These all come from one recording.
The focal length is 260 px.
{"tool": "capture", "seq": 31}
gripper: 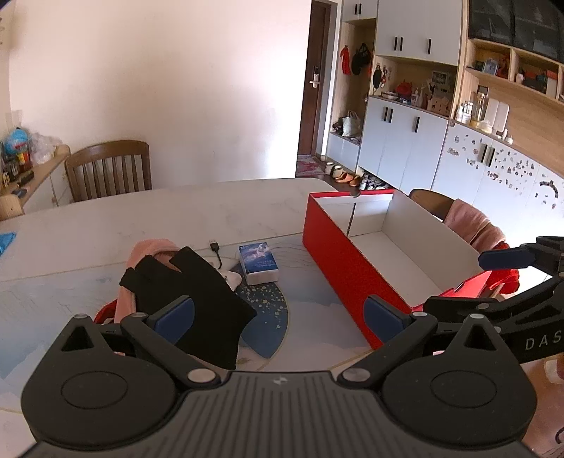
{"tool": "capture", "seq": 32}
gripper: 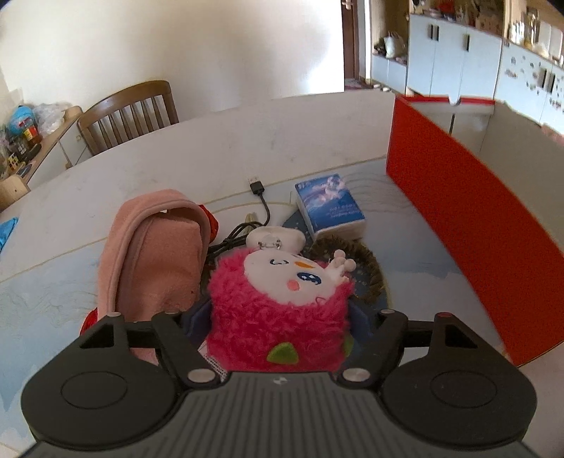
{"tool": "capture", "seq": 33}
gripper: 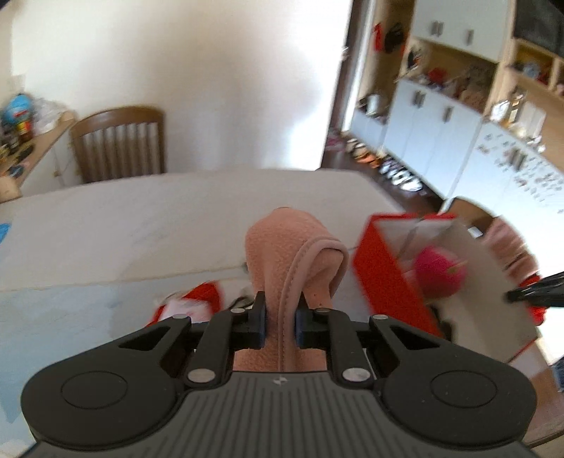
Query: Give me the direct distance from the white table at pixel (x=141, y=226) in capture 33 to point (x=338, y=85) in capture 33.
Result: 3.186 m.
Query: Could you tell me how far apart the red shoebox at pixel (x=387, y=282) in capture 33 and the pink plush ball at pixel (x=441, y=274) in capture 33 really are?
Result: 0.110 m.
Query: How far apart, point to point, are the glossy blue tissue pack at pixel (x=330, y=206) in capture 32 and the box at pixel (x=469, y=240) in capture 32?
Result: 0.138 m.
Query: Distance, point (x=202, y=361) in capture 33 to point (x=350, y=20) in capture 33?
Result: 3.375 m.
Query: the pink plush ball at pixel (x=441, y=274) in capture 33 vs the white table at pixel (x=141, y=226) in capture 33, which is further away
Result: The white table.
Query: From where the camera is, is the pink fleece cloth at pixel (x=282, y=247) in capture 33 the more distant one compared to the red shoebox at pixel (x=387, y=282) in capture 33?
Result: No.
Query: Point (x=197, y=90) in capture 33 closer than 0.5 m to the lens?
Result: No.
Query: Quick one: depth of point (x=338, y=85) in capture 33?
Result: 2.851 m.
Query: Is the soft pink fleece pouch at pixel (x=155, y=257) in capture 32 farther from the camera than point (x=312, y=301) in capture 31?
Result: No.
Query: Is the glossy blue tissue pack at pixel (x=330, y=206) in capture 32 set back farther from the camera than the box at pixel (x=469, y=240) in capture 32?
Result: Yes.
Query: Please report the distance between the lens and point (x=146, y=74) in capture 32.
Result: 0.891 m.
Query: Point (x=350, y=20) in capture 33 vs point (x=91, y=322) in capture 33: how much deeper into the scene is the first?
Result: 1.909 m.
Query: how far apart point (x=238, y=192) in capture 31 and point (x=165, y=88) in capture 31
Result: 0.824 m.
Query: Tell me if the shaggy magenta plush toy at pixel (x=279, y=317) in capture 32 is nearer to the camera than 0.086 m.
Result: No.
